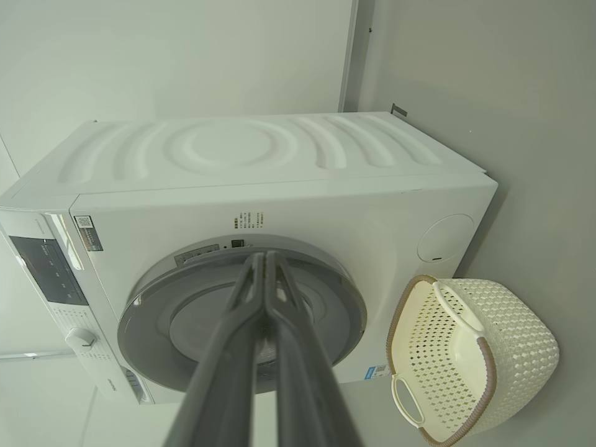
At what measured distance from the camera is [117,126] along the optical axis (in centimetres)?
62.7

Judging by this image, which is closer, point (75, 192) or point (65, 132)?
point (75, 192)

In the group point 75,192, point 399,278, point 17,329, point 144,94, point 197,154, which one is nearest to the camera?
point 75,192

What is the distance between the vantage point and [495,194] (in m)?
0.562

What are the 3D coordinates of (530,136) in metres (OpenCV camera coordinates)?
(0.350, -0.132, 0.490)

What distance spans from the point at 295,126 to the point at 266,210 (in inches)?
12.43

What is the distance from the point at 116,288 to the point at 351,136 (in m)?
0.543

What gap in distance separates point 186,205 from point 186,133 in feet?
0.828

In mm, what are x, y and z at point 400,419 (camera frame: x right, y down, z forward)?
(304, 587, 943)

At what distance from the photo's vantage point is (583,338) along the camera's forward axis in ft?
1.417

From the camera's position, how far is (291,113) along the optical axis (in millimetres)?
991

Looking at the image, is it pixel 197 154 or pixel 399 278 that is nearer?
pixel 197 154

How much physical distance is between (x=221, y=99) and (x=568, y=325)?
0.939 metres

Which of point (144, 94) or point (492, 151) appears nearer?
point (492, 151)

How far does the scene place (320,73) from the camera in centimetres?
94.6

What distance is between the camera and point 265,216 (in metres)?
0.459

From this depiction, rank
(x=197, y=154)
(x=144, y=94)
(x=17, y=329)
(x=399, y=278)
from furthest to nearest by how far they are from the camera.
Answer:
(x=17, y=329) > (x=144, y=94) > (x=399, y=278) > (x=197, y=154)

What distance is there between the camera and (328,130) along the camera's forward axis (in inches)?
27.14

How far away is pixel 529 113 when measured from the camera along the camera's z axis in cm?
48.9

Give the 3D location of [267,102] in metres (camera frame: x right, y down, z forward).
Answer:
(-0.099, -0.383, 0.960)

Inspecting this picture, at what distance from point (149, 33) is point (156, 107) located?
0.199 metres

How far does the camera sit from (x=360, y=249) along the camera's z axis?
0.541 metres

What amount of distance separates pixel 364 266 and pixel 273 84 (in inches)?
25.62
